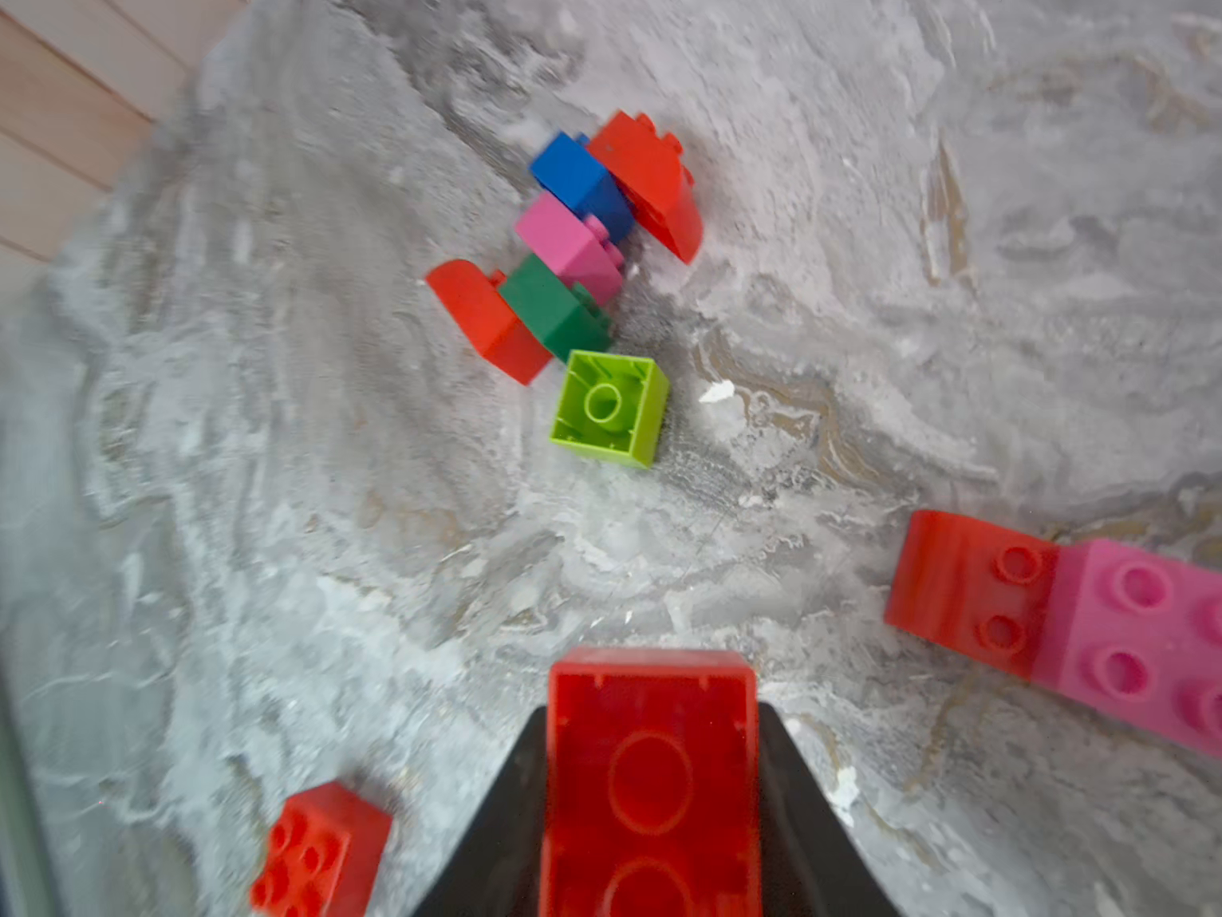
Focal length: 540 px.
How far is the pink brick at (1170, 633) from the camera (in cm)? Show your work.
Real span ~ 3.1 cm
Edge pixels: (1141, 726), (1191, 566)
Span in pixels = sqrt((1191 - 1141)**2 + (726 - 566)**2) = 168 px
Depth = focal length * real span / span in pixels = 540 * 3.1 / 168 = 10.0 cm
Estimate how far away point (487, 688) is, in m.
0.190
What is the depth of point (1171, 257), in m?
0.156
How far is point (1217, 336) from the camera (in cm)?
14.8
